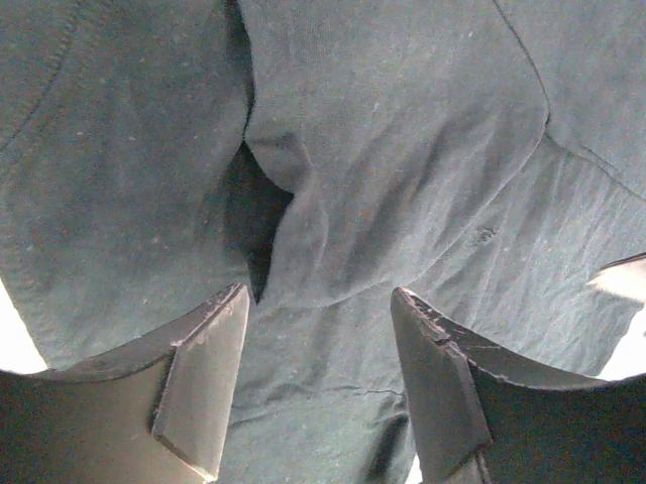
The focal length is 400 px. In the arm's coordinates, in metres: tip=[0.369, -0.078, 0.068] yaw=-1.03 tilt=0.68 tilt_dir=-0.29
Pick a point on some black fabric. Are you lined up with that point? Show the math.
Black fabric: at (324, 153)
Going straight down, the gripper lands at: (274, 255)
Error right in the image ≈ 0.030 m
Error up in the image ≈ 0.043 m
Image right, in the arm's axes = (cos(yaw), sin(yaw)) = (cos(-1.03), sin(-1.03)) = (0.515, -0.857)
Image up, in the arm's axes = (-sin(yaw), cos(yaw)) = (0.857, 0.515)
Move = error right · image right + error up · image up = 0.030 · (0.515, -0.857) + 0.043 · (0.857, 0.515) = (0.052, -0.004) m
Target = tip + move = (0.369, -0.078) + (0.052, -0.004) = (0.421, -0.082) m
Length of the move = √(0.052² + (-0.004)²) = 0.052 m
Lined up (within 0.02 m)? 0.052 ≥ 0.02, so no
